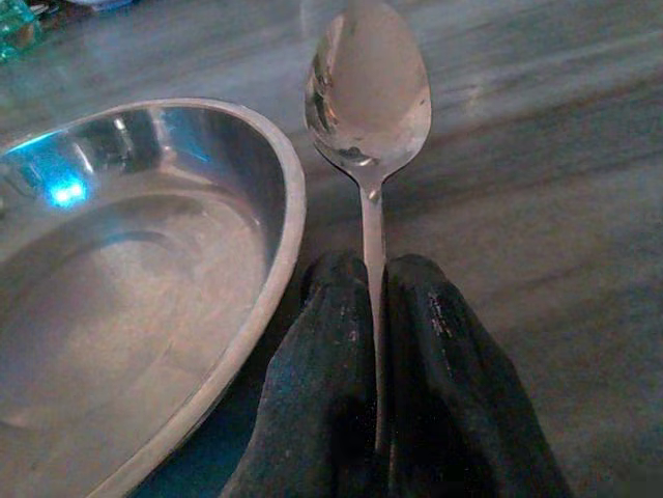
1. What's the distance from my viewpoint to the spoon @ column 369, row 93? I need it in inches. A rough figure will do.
About 5 in from the camera.
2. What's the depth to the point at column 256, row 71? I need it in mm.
Looks like 242 mm.
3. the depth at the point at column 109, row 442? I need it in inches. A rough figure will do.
4 in or so.
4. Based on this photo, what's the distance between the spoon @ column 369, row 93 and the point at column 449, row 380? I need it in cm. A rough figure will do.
Roughly 9 cm.
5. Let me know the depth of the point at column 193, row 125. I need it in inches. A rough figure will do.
The depth is 6 in.
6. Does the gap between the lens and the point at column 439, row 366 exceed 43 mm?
yes
